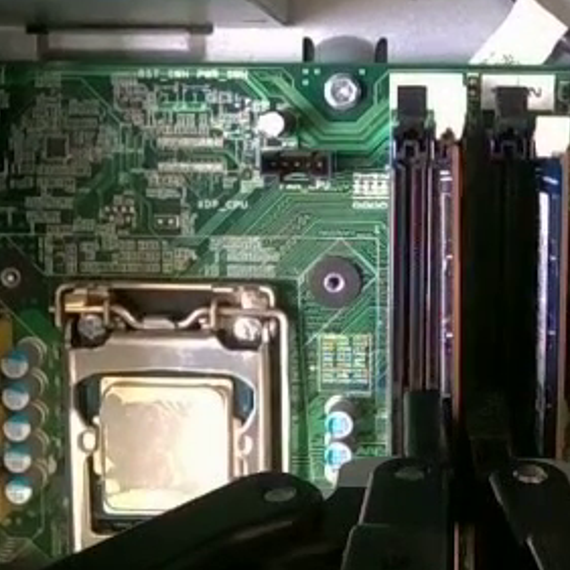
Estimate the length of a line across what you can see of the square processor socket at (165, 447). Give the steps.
True span ≈ 3.1 cm
Endpoints: (98, 447), (234, 447)
Apparent span = 234 − 98 = 136 px
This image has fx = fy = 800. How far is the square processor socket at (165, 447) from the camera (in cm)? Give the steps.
Depth = focal length × true span ÷ apparent span = 800 × 3.1 ÷ 136 = 18.2 cm
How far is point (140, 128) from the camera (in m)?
0.182
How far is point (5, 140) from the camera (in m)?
0.182
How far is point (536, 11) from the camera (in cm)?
18.0
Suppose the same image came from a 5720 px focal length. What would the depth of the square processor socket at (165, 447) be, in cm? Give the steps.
Depth = focal length × true span ÷ apparent span = 5720 × 3.1 ÷ 136 = 130.4 cm
